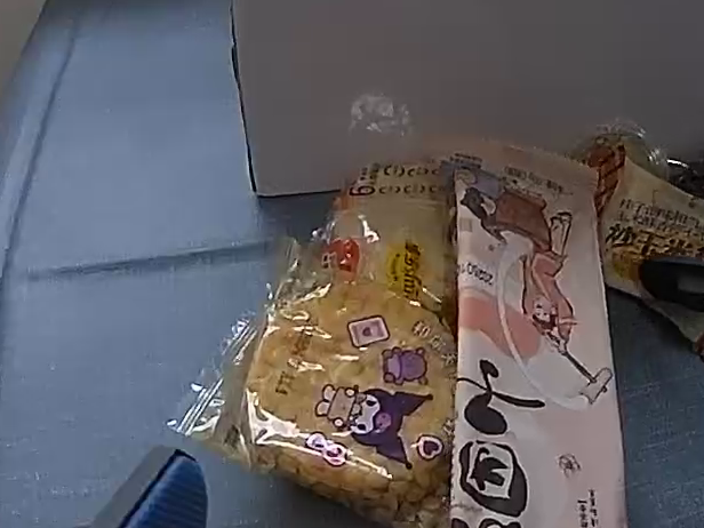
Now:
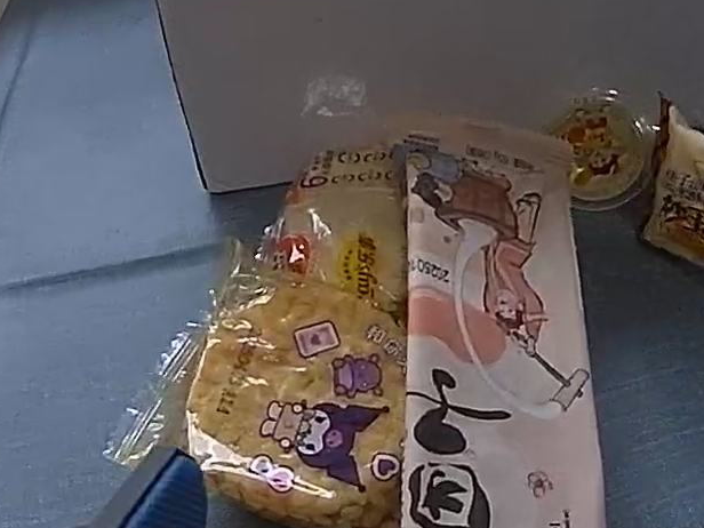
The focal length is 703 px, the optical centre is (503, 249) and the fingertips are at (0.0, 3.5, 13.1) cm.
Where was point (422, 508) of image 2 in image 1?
[470, 479]
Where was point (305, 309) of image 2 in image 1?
[358, 304]
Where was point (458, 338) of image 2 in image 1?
[501, 335]
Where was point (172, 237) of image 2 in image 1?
[220, 234]
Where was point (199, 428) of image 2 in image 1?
[259, 406]
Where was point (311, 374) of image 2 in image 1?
[362, 362]
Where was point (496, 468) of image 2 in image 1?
[532, 449]
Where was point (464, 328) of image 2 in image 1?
[506, 326]
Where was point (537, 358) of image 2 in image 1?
[568, 356]
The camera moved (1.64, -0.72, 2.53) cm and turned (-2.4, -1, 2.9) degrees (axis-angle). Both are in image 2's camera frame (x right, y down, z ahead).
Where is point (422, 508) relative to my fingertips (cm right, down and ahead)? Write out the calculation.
Match in image 1: (470, 479)
Lens distortion: large, but it has little effect on this depth
Without the rotation = (470, 479) rotated by (2.4, 1, -2.9) degrees = (493, 448)
Parallax in x = 493 - 422 = 71 px
Pixels from centre = 493 - 503 = -10 px
Depth = (focal length * move right - pixels from centre * move ahead) / parallax = (703 * 1.64 - (-10) * 2.53) / 71 = (1152.92 - (-25.3)) / 71 = 1178.22 / 71 = 16.6 cm
Right of the camera ≈ -2.0 cm
Down from the camera ≈ 6.4 cm
Offset = (right, down, depth) - fingertips = (-2.0, 6.4, 16.6) - (0.0, 3.5, 13.1) = (-2.0, 2.9, 3.5) cm
Between the fingers? no
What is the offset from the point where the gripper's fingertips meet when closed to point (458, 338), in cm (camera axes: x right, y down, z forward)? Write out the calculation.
Match in image 1: (501, 335)
Lens distortion: small
Without the rotation = (501, 335) rotated by (2.4, 1, -2.9) degrees = (517, 305)
Parallax in x = 517 - 458 = 59 px
Pixels from centre = 517 - 503 = 14 px
Depth = (focal length * move right - pixels from centre * move ahead) / parallax = (703 * 1.64 - 14 * 2.53) / 59 = (1152.92 - 35.42) / 59 = 1117.5 / 59 = 18.9 cm
Right of the camera = (x - centre x) * depth / focal length = (458 - 503) * 18.9 / 703 = -1.2 cm
Down from the camera = (y - centre y) * depth / focal length = (338 - 249) * 18.9 / 703 = 2.4 cm
Offset = (right, down, depth) - fingertips = (-1.2, 2.4, 18.9) - (0.0, 3.5, 13.1) = (-1.2, -1.1, 5.8) cm
Between the fingers? no
